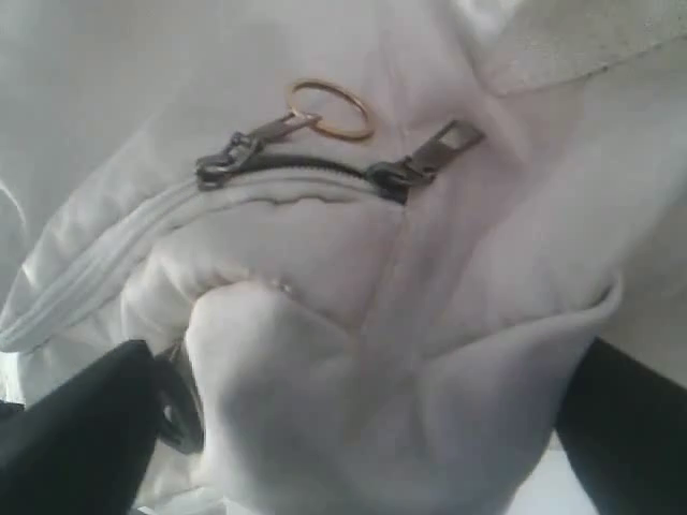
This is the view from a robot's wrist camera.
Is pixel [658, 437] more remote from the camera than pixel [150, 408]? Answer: no
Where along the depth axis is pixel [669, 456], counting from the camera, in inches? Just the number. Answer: 3.1
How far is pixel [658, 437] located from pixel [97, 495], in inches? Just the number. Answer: 3.7
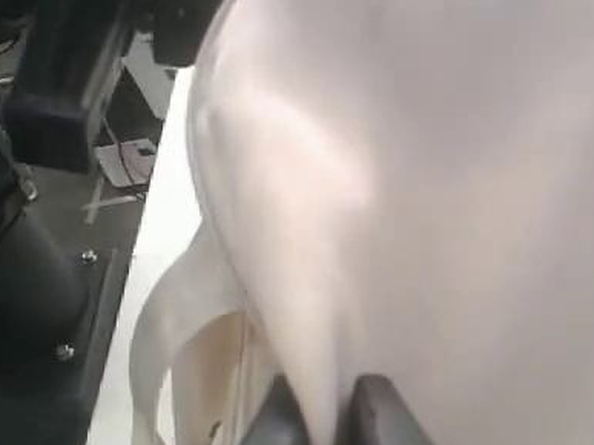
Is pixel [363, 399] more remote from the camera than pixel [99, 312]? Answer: no
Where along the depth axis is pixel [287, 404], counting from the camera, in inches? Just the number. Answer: 4.2
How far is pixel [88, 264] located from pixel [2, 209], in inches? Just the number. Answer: 4.2
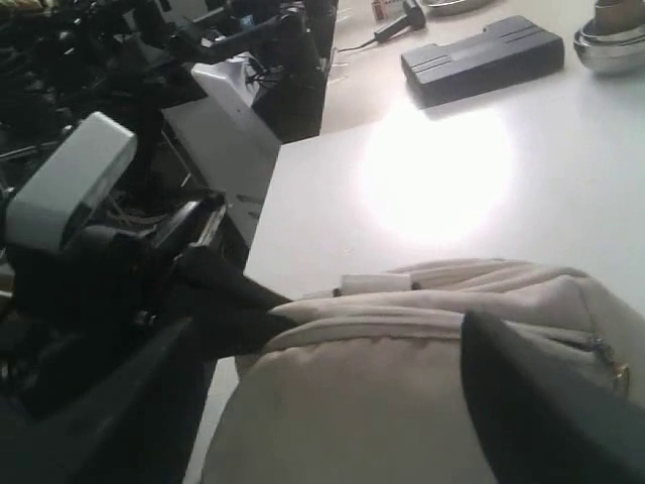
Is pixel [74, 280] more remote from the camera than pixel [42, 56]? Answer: no
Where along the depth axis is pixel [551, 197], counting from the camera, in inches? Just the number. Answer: 25.6
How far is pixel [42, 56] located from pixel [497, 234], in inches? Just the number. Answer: 53.9
